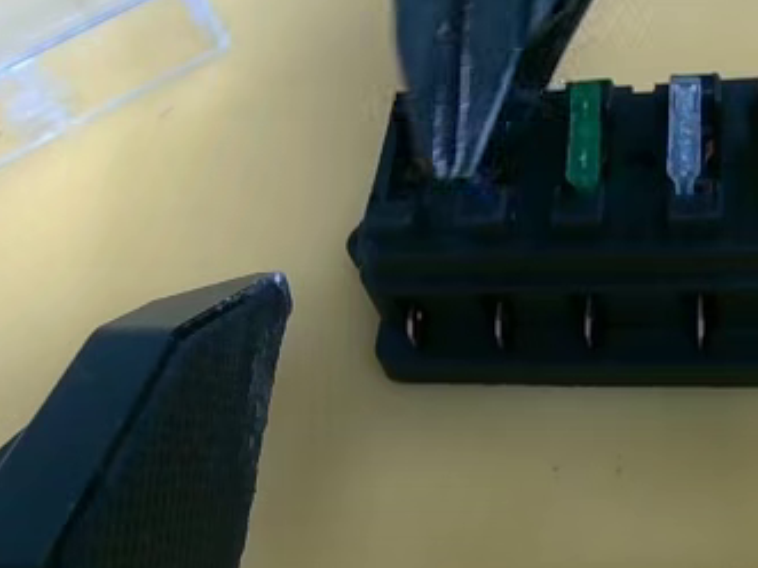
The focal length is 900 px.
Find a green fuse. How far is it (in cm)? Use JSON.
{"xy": [585, 95], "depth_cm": 14.7}
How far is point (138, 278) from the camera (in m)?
0.184
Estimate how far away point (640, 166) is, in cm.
14.5
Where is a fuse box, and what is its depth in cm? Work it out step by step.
Position in the image: (701, 230)
Edge pixels: (675, 76), (675, 383)
Span in the image = 383 - 76 = 307 px
True span ~ 5.0 cm
Depth = focal length * true span / span in the image = 900 * 5.0 / 307 = 14.7 cm
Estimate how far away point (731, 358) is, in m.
0.146
